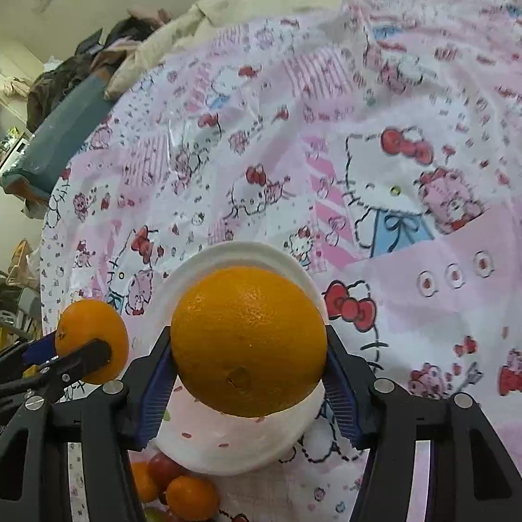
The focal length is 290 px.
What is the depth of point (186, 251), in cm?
30.1
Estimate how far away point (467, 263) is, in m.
0.151
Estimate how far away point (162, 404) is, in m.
0.081
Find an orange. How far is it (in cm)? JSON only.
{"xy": [248, 336], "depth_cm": 8.6}
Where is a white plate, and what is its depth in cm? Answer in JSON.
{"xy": [209, 442], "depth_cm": 19.5}
